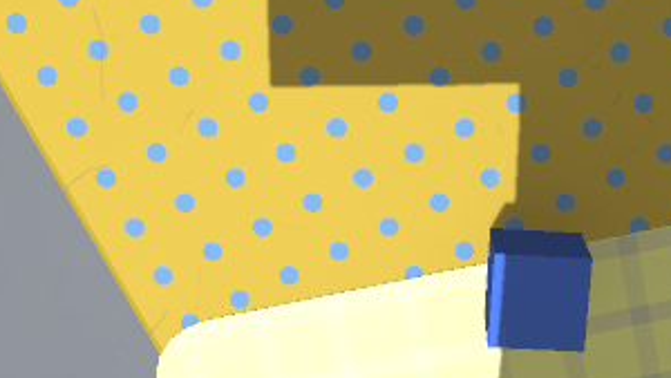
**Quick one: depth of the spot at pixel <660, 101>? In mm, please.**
280

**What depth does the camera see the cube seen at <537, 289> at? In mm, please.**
269

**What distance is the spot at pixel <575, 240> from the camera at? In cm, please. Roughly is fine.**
28

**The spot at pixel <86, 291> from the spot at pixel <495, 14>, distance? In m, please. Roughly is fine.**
0.91

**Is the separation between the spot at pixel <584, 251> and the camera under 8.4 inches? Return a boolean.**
False

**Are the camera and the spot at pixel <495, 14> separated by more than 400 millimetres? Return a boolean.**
False

